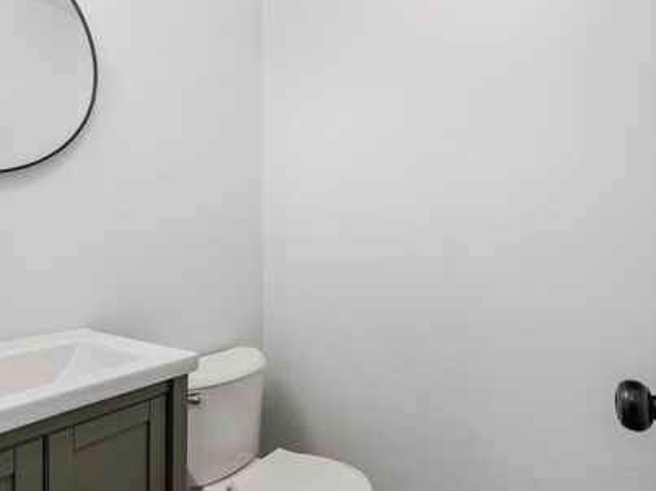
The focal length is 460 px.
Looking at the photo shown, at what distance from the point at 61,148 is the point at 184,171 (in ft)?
1.41

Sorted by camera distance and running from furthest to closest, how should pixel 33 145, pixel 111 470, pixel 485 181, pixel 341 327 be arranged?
pixel 341 327, pixel 485 181, pixel 33 145, pixel 111 470

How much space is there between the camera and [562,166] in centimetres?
135

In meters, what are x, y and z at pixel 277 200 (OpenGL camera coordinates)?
(-0.21, 0.19, -1.95)

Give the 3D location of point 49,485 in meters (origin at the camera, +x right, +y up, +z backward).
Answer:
(-0.50, -0.44, -0.86)

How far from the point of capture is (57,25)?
1293 millimetres

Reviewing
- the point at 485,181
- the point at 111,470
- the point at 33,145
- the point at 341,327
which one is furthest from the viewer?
the point at 341,327

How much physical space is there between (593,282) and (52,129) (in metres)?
1.57

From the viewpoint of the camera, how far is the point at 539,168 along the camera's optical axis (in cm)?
139

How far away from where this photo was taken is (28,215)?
1245 mm

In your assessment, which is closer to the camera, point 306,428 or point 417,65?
point 417,65

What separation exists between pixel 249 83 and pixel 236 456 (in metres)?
1.41

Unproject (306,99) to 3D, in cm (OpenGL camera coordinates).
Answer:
(-8, 58, -185)

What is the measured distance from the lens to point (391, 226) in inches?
65.3

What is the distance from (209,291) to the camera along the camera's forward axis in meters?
1.75

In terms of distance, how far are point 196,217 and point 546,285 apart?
3.94 feet

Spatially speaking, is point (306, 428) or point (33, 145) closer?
point (33, 145)

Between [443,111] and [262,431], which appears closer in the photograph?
[443,111]

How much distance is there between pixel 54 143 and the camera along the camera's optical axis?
1286 mm

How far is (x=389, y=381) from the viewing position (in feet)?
5.50

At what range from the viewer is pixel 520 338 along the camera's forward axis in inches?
56.4

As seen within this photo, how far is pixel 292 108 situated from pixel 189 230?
65 centimetres

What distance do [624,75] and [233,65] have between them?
1.34 metres
